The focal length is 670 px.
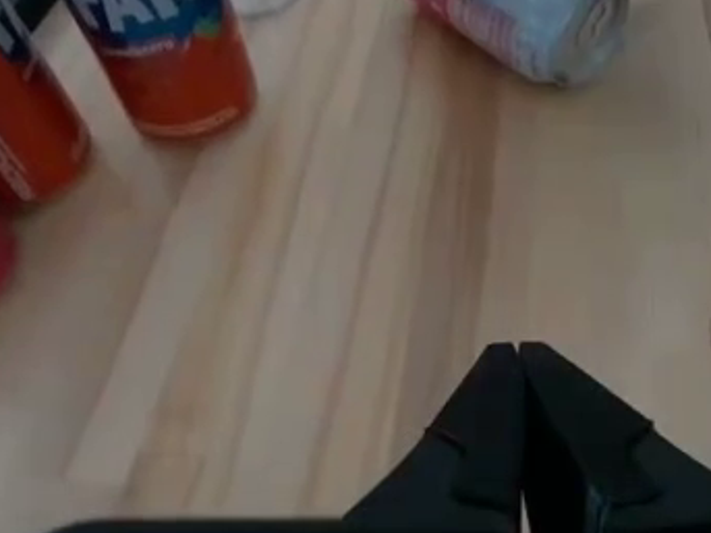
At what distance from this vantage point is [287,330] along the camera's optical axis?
276mm

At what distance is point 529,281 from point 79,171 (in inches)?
8.70

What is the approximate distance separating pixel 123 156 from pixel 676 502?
0.330 m

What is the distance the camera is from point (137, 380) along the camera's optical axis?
0.894 feet

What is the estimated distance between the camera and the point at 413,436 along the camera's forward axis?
9.56 inches

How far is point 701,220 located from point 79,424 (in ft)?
0.872

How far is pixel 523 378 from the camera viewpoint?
0.088m

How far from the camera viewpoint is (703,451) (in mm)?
223

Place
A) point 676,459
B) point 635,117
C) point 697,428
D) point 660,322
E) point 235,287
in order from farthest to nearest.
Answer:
point 635,117 > point 235,287 > point 660,322 > point 697,428 > point 676,459

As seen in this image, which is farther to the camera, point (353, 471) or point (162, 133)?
point (162, 133)

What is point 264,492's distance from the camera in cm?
24.0

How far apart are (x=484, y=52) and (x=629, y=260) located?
0.492 feet

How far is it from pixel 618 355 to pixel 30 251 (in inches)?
10.12

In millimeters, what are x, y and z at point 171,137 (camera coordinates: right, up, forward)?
(-88, 62, 340)

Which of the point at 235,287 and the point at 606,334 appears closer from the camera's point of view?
the point at 606,334

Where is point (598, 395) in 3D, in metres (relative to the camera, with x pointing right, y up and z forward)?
(0.030, -0.016, 0.081)

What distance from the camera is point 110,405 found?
26.8cm

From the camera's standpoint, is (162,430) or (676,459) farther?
(162,430)

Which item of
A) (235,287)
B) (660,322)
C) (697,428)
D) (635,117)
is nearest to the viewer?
(697,428)

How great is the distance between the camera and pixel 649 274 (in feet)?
0.872

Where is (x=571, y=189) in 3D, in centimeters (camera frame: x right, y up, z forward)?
(9.9, 3.5, 29.7)

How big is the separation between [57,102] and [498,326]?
0.217m

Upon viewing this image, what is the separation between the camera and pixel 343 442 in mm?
245
